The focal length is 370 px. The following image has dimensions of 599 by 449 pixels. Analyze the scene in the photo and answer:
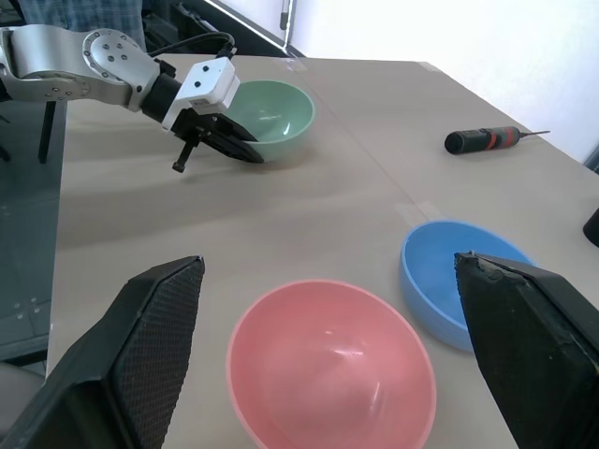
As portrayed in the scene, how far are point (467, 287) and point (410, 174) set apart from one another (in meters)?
0.443

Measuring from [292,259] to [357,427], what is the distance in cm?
15.8

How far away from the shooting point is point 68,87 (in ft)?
1.110

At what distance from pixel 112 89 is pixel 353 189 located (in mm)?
285

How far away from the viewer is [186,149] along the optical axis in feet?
1.279

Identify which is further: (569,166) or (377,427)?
(569,166)

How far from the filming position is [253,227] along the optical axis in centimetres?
38.3

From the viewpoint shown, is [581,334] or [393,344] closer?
[581,334]

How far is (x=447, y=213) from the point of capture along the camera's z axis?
0.461m

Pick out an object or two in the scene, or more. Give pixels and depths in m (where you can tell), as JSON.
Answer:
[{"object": "blue bowl", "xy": [449, 271]}, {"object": "pink bowl", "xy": [332, 359], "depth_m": 0.291}]

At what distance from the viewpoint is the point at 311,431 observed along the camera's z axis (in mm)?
249

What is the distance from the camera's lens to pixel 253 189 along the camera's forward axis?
427 millimetres

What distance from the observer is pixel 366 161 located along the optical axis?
0.516 metres

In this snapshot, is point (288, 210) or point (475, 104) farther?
point (475, 104)

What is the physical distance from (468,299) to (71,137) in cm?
47.8

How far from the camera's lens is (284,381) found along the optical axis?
0.272 metres

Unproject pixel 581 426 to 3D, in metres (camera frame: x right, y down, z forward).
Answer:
(0.047, 0.033, 0.060)

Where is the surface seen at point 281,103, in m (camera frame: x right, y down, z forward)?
(-0.021, -0.169, 0.514)
